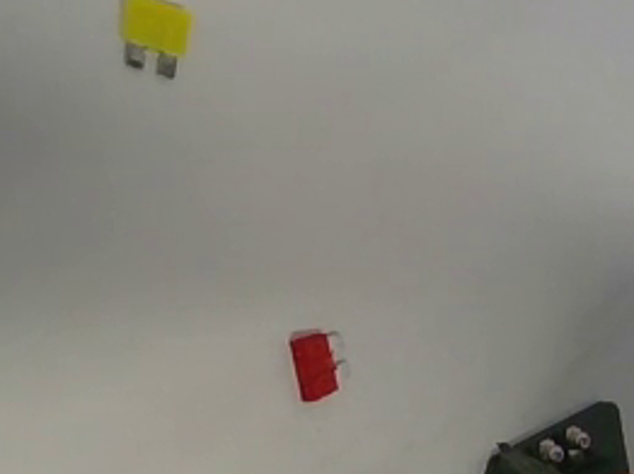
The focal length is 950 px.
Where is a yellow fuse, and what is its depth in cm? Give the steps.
Pixel: (158, 27)
Edge pixels: (121, 26), (187, 43)
Apparent size = √((187 - 121)² + (43 - 26)²) = 68 px
Real size ≈ 1.9 cm
Depth = focal length × real size / apparent size = 950 × 1.9 / 68 = 26.5 cm
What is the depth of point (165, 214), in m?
0.26
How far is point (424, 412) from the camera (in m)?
0.31
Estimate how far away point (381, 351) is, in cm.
29.6
